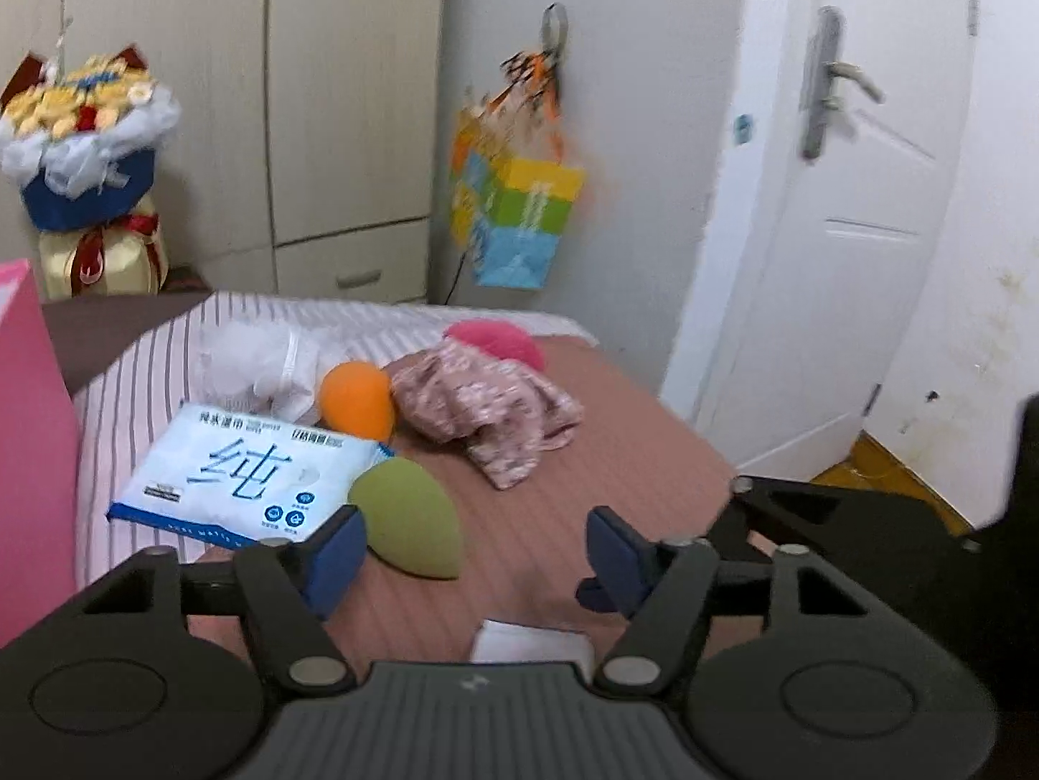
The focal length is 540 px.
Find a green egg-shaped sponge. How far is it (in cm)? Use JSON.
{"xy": [408, 519], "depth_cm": 20.9}
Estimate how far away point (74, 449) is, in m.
0.238
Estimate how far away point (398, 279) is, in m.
1.133
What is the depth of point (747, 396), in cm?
78.9
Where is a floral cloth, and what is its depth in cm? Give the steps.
Position in the image: (487, 411)
Edges: (459, 440), (515, 361)
Apparent span = √((515 − 459)² + (440 − 361)²) = 97 px
True span ≈ 4.7 cm
Distance = focal length × true span / apparent span = 540 × 4.7 / 97 = 26.2 cm
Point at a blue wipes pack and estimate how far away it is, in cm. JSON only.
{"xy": [243, 476], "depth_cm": 22.6}
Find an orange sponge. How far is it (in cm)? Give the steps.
Position in the image: (358, 401)
Edges: (319, 390), (395, 406)
Apparent span = √((395 − 319)² + (406 − 390)²) = 78 px
True span ≈ 4.0 cm
Distance = focal length × true span / apparent span = 540 × 4.0 / 78 = 27.7 cm
